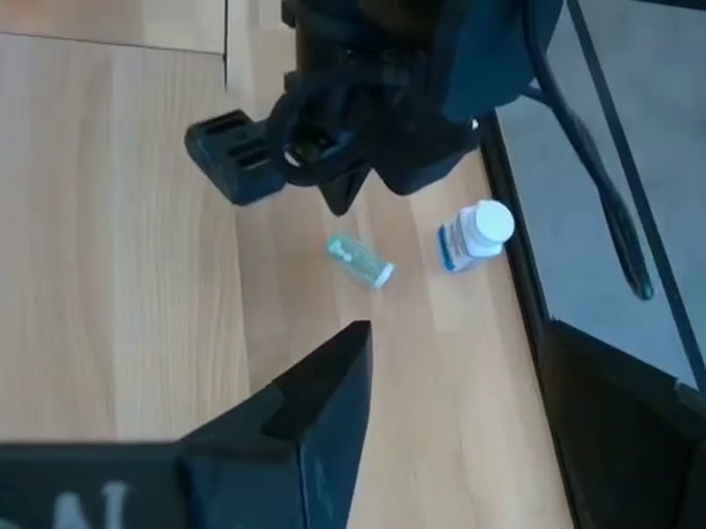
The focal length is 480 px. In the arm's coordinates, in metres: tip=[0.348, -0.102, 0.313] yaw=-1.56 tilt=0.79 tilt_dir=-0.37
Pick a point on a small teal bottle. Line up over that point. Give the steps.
Small teal bottle: at (365, 265)
Spot straight below the gripper: (290, 410)
Offset right in the image ≈ 0.062 m
Offset up in the image ≈ 0.133 m
Image right, in the arm's axes = (cos(yaw), sin(yaw)) = (cos(-1.56), sin(-1.56)) = (0.011, -1.000)
Image up, in the arm's axes = (-sin(yaw), cos(yaw)) = (1.000, 0.011)
Move = offset right × image right + offset up × image up = 0.062 × (0.011, -1.000) + 0.133 × (1.000, 0.011) = (0.134, -0.061) m
Goal = tip + move = (0.348, -0.102) + (0.134, -0.061) = (0.482, -0.163) m
Length of the move = √(0.134² + (-0.061)²) = 0.147 m
Lined up already (within 0.02 m)? 0.147 ≥ 0.02, so no
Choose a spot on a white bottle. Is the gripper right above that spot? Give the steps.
White bottle: at (475, 234)
Spot straight below the gripper: (290, 410)
Offset right in the image ≈ 0.145 m
Offset up in the image ≈ 0.150 m
Image right, in the arm's axes = (cos(yaw), sin(yaw)) = (cos(-1.56), sin(-1.56)) = (0.011, -1.000)
Image up, in the arm's axes = (-sin(yaw), cos(yaw)) = (1.000, 0.011)
Move = offset right × image right + offset up × image up = 0.145 × (0.011, -1.000) + 0.150 × (1.000, 0.011) = (0.152, -0.143) m
Goal = tip + move = (0.348, -0.102) + (0.152, -0.143) = (0.500, -0.245) m
Length of the move = √(0.152² + (-0.143)²) = 0.209 m
Lined up (within 0.02 m)? 0.209 ≥ 0.02, so no
